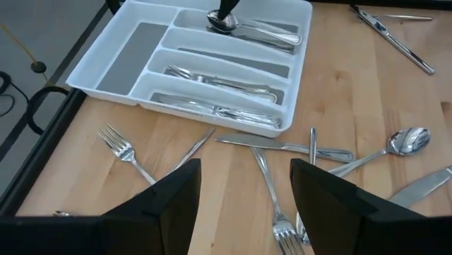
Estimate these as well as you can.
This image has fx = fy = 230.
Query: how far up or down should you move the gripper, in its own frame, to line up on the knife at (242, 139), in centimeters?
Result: The TCP, moving up or down in the end effector's frame to center on the knife at (242, 139), needs to go 8.6 cm down.
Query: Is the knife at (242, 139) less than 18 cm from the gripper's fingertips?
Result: No
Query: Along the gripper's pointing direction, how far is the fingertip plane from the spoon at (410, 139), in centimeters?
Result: About 21.5 cm along the axis.
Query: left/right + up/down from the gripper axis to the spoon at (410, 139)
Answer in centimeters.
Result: The alignment correction needed for the spoon at (410, 139) in the gripper frame is 26.0 cm to the right and 7.2 cm down.
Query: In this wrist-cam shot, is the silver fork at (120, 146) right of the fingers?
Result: No
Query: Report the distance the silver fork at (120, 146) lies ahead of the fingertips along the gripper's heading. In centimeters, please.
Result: 24.9 cm in the pointing direction.
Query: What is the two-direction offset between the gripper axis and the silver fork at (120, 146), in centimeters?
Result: Move the gripper 18.9 cm to the left and 9.9 cm down.
